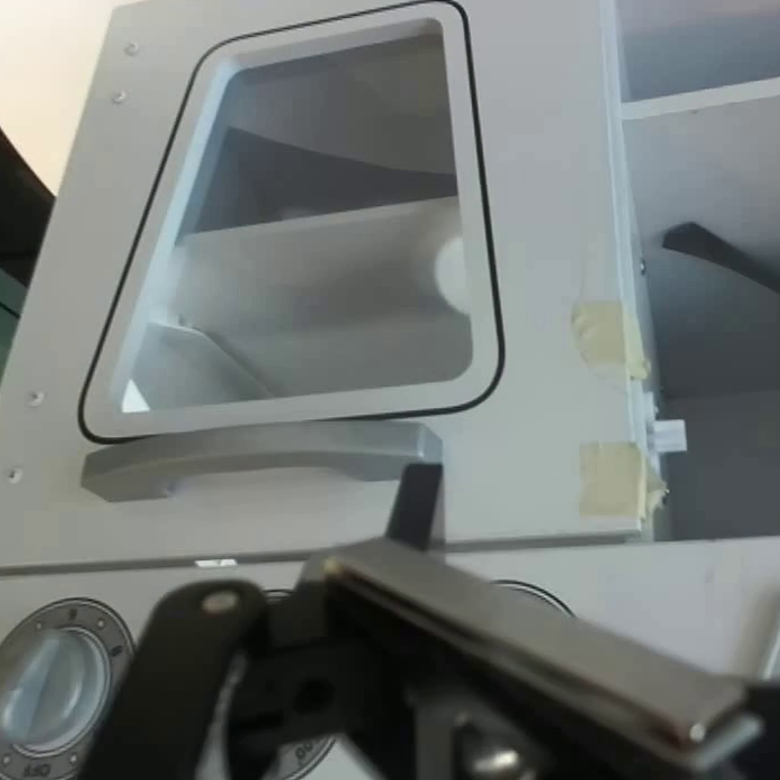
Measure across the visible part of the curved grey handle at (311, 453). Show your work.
Actual size: about 12.4 cm
Edges: (82, 472), (441, 443)
Size in pixels = sqrt((441 - 82)^2 + (472 - 443)^2) = 360 px
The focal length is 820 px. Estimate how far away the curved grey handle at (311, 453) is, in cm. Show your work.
Depth = focal length * actual size / size in pixels = 820 * 12.4 / 360 = 28.2 cm
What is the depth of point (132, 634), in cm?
27.0
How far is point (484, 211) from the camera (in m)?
0.315
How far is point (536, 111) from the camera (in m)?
0.329
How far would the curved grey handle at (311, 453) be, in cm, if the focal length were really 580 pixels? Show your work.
Depth = focal length * actual size / size in pixels = 580 * 12.4 / 360 = 20.0 cm
